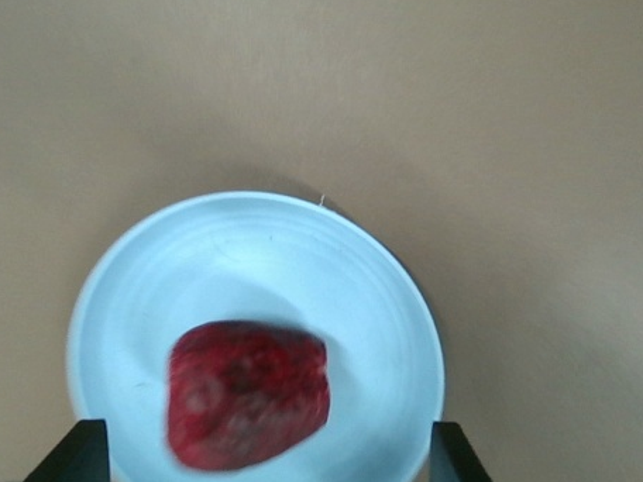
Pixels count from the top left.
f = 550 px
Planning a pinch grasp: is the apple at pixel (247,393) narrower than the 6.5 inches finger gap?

yes

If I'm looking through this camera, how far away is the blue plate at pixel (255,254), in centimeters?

29.0

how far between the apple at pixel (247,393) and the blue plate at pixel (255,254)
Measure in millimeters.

80

